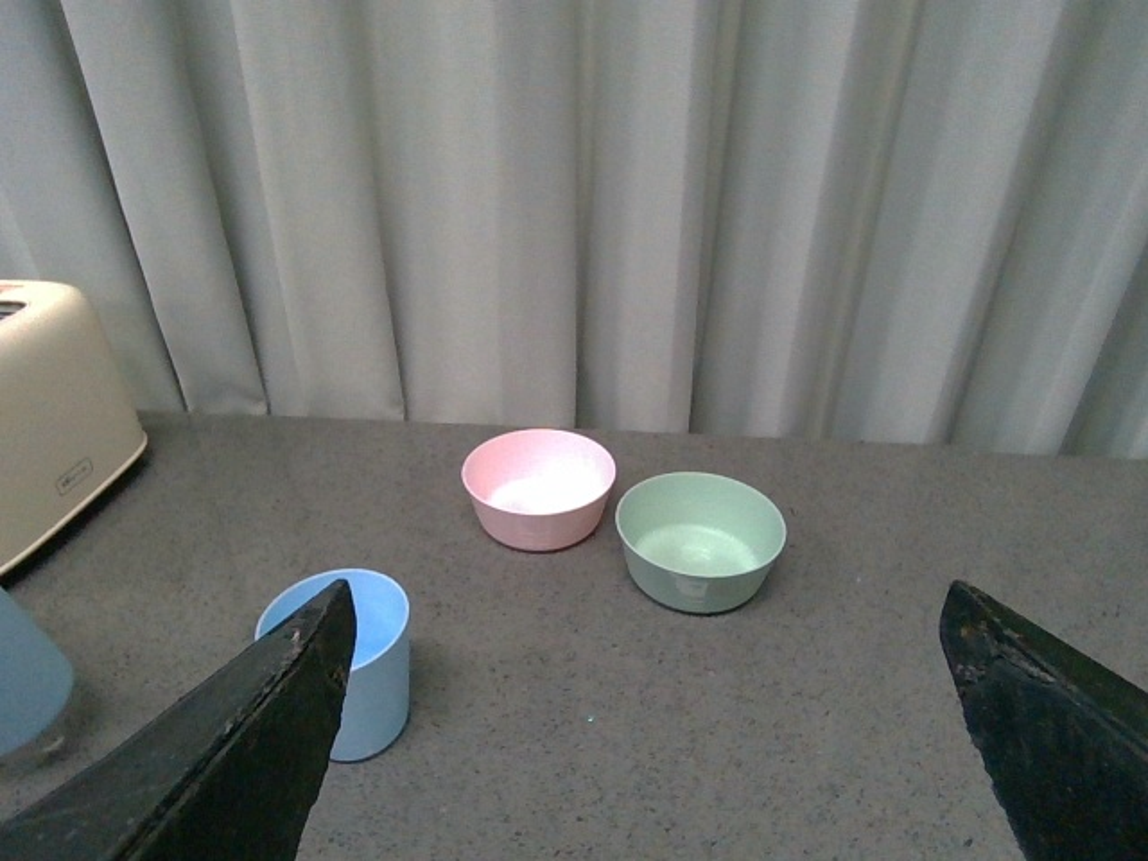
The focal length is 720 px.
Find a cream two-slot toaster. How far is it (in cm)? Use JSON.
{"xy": [74, 434], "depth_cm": 55.2}
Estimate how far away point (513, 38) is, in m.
0.52
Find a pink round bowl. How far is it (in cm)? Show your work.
Position in the image: (540, 483)
Opposite edges: (467, 489), (610, 489)
Size in the image = 610 − 467 = 143 px
Real size ≈ 11.4 cm
Depth = focal length × real size ÷ size in the image = 720 × 11.4 ÷ 143 = 57.4 cm
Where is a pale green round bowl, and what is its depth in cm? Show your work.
Position in the image: (704, 537)
Opposite edges: (623, 542), (784, 542)
Size in the image = 784 − 623 = 161 px
Real size ≈ 11.5 cm
Depth = focal length × real size ÷ size in the image = 720 × 11.5 ÷ 161 = 51.4 cm
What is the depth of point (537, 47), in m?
0.53
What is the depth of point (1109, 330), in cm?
63.3
